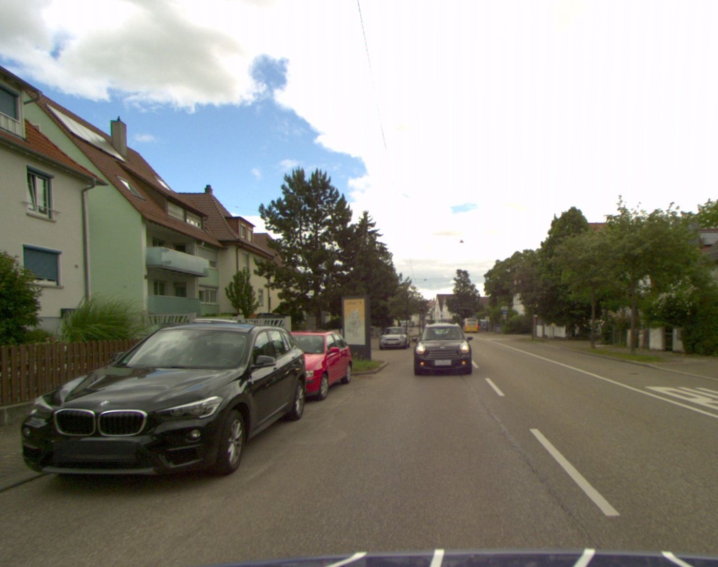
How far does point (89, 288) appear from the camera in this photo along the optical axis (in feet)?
69.7

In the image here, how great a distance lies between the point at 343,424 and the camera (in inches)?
299

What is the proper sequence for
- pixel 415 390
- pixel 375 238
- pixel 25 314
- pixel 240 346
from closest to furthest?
pixel 240 346 → pixel 25 314 → pixel 415 390 → pixel 375 238

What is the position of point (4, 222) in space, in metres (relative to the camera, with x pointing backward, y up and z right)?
(-17.56, 1.86, -11.47)

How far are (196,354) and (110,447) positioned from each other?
178 cm

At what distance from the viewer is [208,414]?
184 inches

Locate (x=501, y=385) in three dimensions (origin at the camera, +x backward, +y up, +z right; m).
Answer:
(-11.38, -2.77, 3.90)

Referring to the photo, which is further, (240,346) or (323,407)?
(323,407)

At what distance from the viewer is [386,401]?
9611 mm

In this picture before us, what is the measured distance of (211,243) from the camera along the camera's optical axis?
3488 cm

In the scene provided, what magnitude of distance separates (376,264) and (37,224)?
1696 inches

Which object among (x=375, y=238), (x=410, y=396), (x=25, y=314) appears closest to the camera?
(x=25, y=314)

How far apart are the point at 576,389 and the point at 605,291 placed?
15690 millimetres

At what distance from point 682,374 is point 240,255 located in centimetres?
3302

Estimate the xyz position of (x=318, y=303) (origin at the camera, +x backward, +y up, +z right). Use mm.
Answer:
(-31348, -1485, -2454)

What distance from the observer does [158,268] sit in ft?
91.0

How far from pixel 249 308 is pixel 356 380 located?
82.3 ft

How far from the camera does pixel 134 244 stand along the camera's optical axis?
90.4 feet

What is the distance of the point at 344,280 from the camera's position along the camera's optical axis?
31566 millimetres

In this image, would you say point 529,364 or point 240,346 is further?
point 529,364

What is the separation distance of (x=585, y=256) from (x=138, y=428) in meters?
21.7

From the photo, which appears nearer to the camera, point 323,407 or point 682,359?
point 323,407

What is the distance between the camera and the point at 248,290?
36377 millimetres
